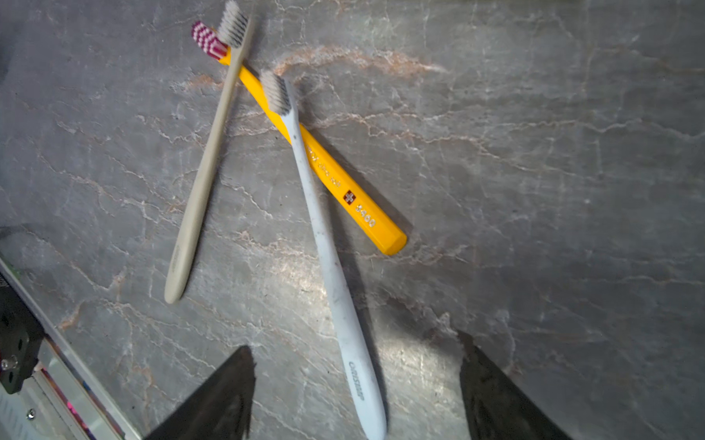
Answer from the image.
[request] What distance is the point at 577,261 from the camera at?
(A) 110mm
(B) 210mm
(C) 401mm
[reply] (A) 110mm
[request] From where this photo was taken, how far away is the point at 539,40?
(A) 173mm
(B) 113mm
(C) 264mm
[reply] (B) 113mm
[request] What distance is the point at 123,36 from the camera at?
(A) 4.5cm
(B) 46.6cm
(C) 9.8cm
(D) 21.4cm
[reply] (D) 21.4cm
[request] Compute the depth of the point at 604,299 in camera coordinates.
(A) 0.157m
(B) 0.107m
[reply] (B) 0.107m
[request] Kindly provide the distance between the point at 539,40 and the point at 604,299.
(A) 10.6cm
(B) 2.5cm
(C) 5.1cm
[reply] (A) 10.6cm
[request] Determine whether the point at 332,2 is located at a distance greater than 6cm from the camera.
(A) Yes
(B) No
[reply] (A) Yes
